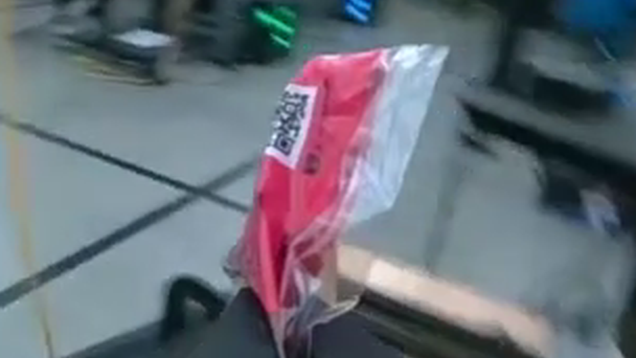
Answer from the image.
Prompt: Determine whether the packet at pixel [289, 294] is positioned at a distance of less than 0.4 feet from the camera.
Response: Yes.

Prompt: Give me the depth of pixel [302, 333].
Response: The estimated depth of pixel [302, 333] from the camera is 0.3 feet.

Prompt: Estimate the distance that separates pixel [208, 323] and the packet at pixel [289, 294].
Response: Pixel [208, 323] and the packet at pixel [289, 294] are 1.9 feet apart.

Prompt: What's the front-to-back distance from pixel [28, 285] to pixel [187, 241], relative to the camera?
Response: The depth gap between pixel [28, 285] and the farther pixel [187, 241] is 1.4 feet.

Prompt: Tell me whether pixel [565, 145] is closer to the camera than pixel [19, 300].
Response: Yes.

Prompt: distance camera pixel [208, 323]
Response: Measured from the camera, pixel [208, 323] is 2.1 feet away.

